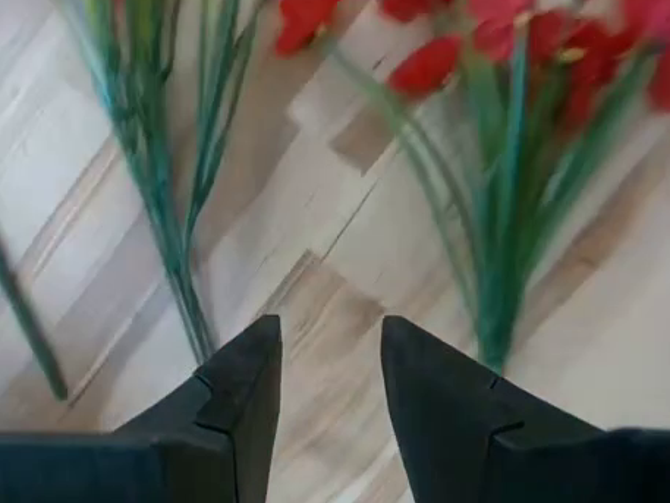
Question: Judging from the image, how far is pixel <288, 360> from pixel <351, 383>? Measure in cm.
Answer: 3.1 cm.

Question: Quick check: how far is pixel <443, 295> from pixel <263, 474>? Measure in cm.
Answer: 14.7 cm.

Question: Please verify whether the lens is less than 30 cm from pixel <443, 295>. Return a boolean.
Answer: True

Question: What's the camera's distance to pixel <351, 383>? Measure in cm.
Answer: 21.6 cm.

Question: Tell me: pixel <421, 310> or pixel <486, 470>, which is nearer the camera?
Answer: Pixel <486, 470>.

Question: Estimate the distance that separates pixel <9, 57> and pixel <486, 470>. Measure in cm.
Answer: 24.1 cm.

